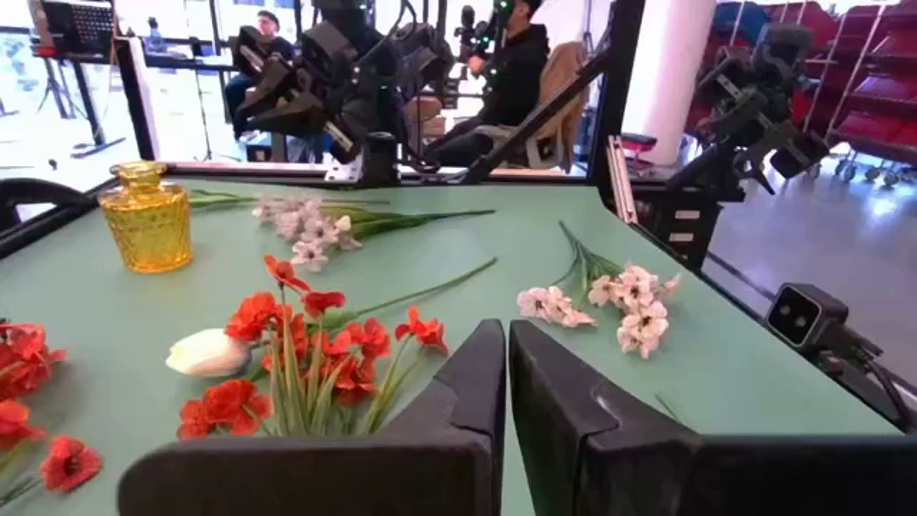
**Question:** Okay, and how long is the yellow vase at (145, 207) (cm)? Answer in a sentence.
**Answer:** The longest side of the yellow vase at (145, 207) is approximately 10.7 centimetres.

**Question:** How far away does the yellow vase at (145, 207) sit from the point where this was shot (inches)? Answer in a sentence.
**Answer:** From the lens, the yellow vase at (145, 207) is about 17.0 inches away.

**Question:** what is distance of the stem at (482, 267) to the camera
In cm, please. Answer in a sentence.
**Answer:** In this image, the depth of the stem at (482, 267) is roughly 51.1 centimetres.

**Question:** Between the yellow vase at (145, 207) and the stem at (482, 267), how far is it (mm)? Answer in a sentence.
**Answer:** Measured point to point, the stem at (482, 267) and the yellow vase at (145, 207) are 333 millimetres apart.

